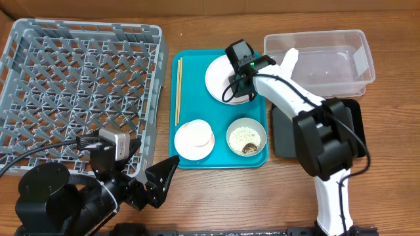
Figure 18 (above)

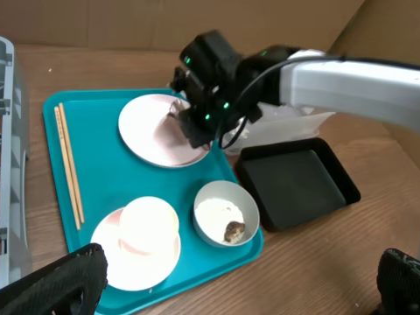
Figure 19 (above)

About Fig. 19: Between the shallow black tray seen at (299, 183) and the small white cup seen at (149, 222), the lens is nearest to the small white cup.
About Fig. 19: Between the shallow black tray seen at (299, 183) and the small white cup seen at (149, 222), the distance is 15.0 inches.
